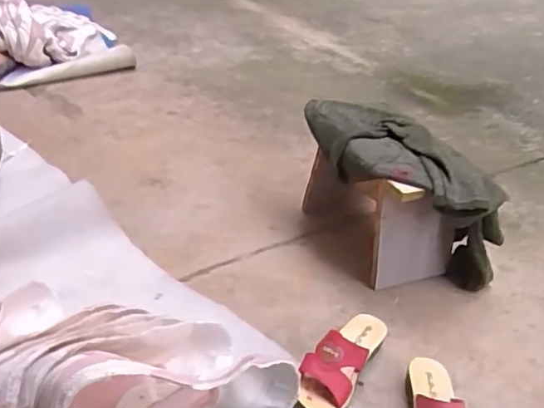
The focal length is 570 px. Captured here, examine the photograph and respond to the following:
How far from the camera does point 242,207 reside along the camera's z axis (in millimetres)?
1281

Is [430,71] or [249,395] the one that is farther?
[430,71]

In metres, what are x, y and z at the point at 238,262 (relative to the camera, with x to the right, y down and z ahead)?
(-0.065, 0.116, 1.121)

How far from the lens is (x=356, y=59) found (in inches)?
84.53

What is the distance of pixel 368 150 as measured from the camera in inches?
41.31

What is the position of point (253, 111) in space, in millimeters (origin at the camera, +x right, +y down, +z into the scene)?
(-56, -281, 1775)

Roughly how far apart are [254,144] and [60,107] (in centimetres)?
55.2

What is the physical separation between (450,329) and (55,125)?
1.135m

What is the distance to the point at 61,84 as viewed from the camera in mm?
1733

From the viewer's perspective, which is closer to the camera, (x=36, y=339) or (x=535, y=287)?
(x=36, y=339)

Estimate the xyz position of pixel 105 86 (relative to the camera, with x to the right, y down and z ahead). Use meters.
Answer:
(-0.511, -0.360, 1.773)

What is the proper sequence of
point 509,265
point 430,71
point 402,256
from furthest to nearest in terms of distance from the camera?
point 430,71, point 509,265, point 402,256

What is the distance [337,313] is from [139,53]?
4.352 ft

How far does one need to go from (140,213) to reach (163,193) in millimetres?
94

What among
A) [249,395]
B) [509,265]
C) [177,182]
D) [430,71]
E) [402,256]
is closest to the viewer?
[249,395]

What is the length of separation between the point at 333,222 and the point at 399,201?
0.295 meters

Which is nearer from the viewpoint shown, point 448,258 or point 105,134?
point 448,258

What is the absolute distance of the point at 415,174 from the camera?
0.973 metres

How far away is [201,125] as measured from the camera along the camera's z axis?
1634mm

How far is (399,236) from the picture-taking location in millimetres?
1027

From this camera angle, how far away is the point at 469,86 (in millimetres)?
2079

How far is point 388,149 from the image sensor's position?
41.66 inches

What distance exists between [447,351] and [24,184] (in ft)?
3.143
